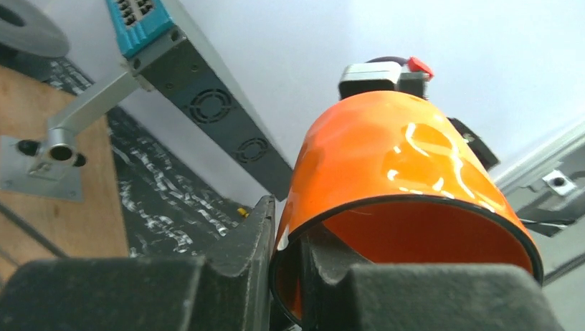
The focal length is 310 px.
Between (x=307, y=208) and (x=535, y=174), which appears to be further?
(x=535, y=174)

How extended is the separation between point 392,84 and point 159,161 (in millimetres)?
618

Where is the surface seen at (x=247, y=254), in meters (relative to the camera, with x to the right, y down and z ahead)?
(-0.011, 0.023, 0.079)

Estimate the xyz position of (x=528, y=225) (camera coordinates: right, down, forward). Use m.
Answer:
(0.536, 0.136, 0.702)

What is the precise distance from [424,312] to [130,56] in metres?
0.23

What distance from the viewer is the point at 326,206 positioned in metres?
0.10

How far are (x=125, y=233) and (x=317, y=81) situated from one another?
0.51 m

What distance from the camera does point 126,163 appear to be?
61.3cm

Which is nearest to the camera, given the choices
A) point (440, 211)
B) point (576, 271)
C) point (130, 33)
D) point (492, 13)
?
point (440, 211)

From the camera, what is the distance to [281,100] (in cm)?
74.7

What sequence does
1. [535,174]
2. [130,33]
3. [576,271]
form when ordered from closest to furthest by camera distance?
[130,33] → [535,174] → [576,271]

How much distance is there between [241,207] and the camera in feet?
2.77

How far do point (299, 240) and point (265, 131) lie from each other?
10.03 inches

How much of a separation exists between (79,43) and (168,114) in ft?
0.82

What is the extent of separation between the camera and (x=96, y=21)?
687 mm

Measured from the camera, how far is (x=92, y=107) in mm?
432

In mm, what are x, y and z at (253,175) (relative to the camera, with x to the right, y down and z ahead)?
(-46, 11, 368)

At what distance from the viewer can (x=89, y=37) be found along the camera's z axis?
699 millimetres

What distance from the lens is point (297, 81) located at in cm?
73.1

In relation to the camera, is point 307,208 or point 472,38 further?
point 472,38

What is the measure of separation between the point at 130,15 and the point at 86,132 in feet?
1.40

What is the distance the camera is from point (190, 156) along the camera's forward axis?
79.4 centimetres

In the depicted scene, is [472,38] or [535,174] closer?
[472,38]
